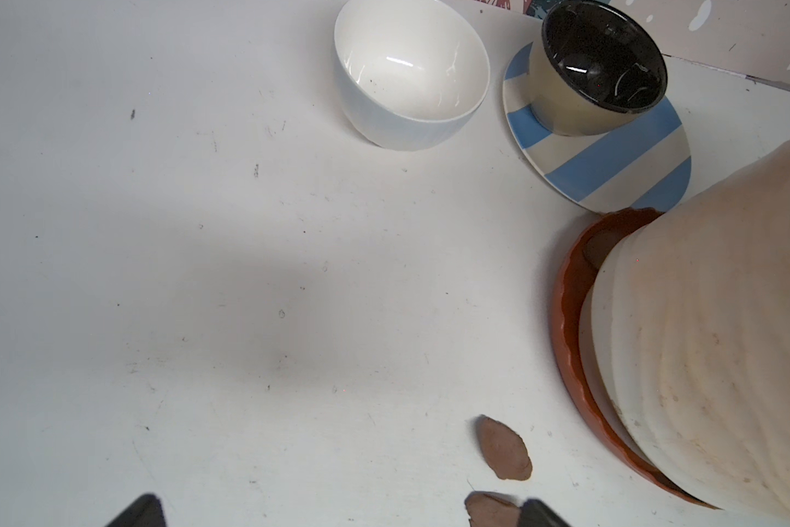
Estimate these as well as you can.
Wrist camera up/down from the gripper's centerline toward the cream ribbed ceramic pot at pixel (734,294) ... up
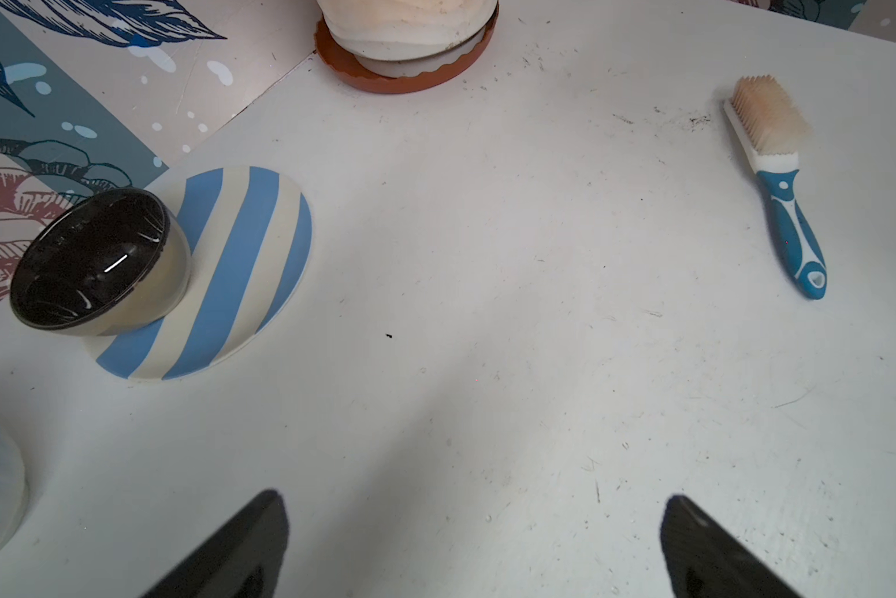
Wrist camera up/down from the gripper's centerline toward the scrub brush at pixel (766,119) ... up
